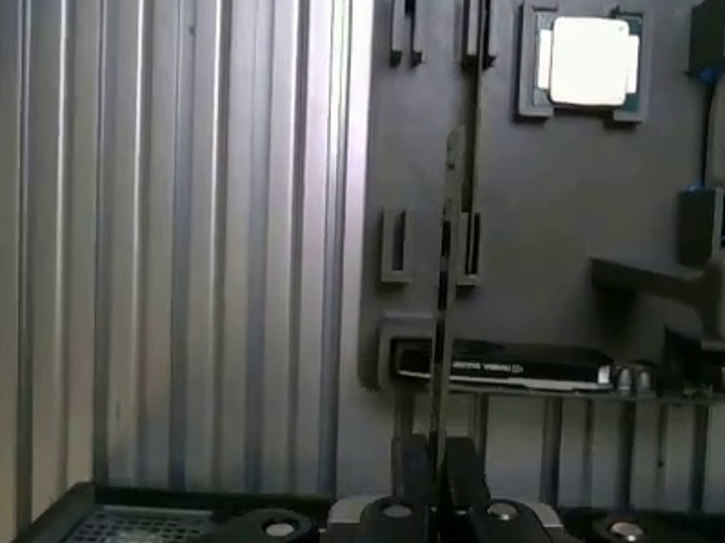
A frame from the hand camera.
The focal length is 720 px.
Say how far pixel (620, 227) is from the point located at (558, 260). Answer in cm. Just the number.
3.6
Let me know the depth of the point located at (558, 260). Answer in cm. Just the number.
36.5
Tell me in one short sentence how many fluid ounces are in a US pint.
There are 16 US fluid ounces in a US pint.
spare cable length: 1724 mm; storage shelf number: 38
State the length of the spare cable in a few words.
1724 mm
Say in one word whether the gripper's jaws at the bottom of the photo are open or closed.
Closed
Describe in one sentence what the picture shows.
A dark gripper holds a thin upright strip of material in front of a ridged grey metallic surface and a dark panel fitted with slots and a chip-like square part.
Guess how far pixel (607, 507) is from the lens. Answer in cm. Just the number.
38.3
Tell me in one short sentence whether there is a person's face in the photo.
No, there is no face in the photo.
